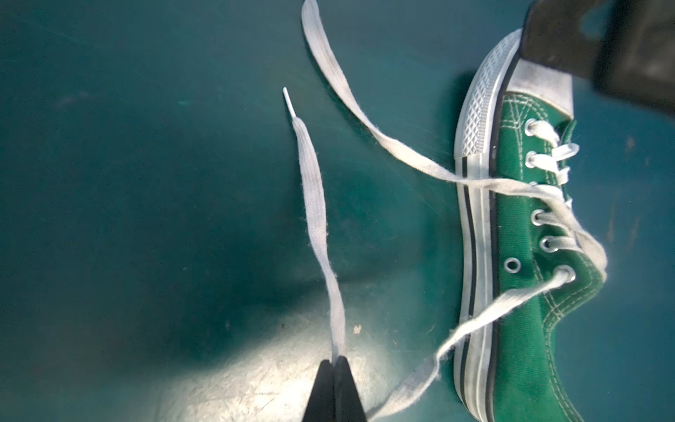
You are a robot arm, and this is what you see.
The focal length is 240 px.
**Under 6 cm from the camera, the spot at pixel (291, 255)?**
no

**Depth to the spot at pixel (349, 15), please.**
14.5 cm

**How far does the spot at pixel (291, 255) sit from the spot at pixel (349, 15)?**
14.1 cm

